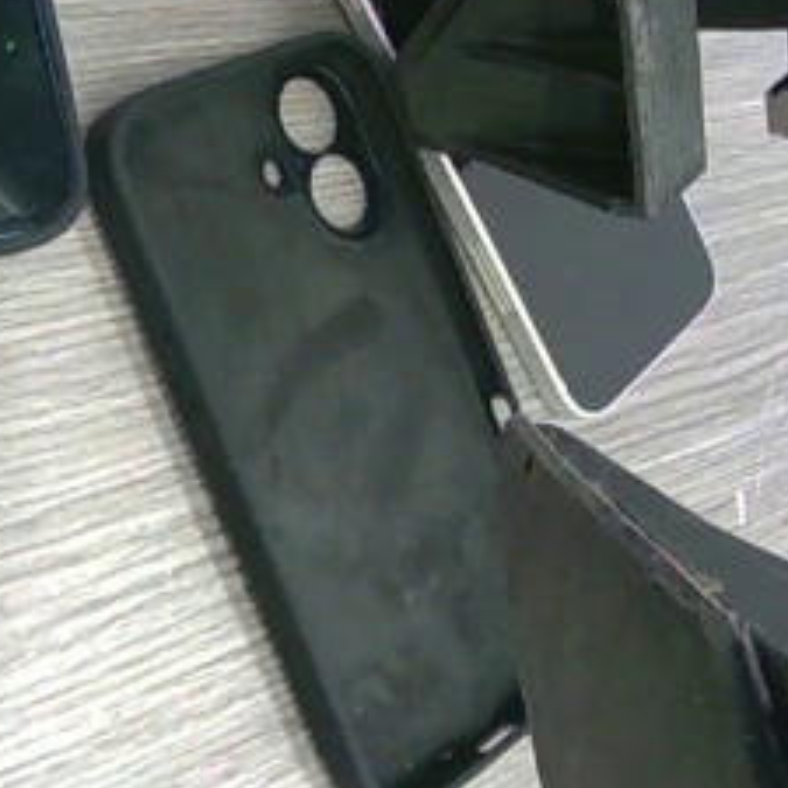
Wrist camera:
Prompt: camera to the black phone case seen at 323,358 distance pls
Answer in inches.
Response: 11.0 inches

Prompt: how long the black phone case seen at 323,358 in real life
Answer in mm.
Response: 153 millimetres

